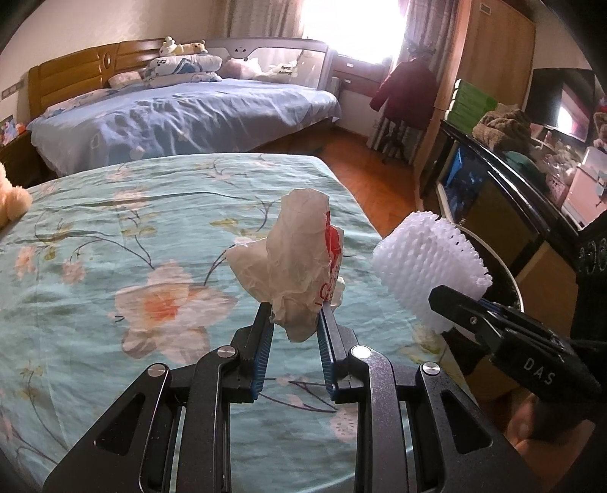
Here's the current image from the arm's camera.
Q1. How far is the floral bedspread at <114, 247> from me, looking through this camera?
A1. About 0.204 m

Q2. How far is pixel <254, 255> from me, looking through this camera?
A2. About 0.112 m

Q3. How far is pixel <480, 234> from me, looking through this camera?
A3. About 0.470 m

Q4. How far is pixel <305, 96> from me, looking through this camera?
A4. About 1.152 m

Q5. How far is pixel <451, 93> from me, looking through this camera?
A5. About 1.074 m

Q6. How far is pixel <222, 54> from me, looking through this camera?
A6. About 1.625 m

